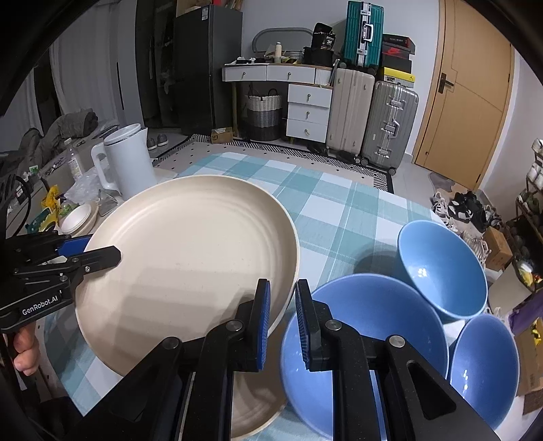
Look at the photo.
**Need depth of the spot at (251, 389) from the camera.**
Approx. 0.191 m

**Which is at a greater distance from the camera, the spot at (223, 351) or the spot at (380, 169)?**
The spot at (380, 169)

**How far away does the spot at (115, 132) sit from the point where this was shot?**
Approx. 0.486 m

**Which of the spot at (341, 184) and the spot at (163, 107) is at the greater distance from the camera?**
The spot at (163, 107)

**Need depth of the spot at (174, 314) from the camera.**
Approx. 0.147 m

